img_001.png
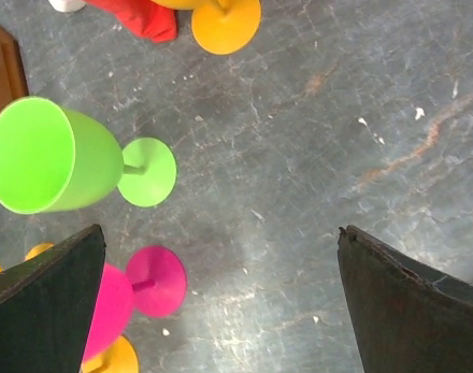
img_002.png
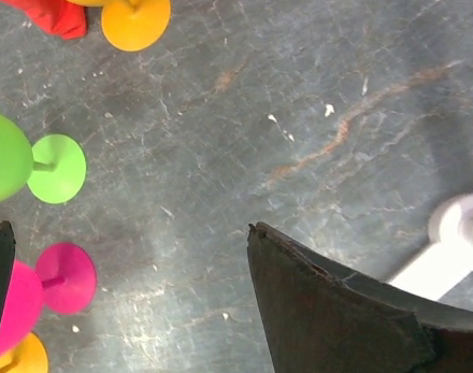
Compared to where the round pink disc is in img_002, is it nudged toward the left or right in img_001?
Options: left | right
right
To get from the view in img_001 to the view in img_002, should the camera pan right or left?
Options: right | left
right
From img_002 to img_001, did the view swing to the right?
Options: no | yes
no
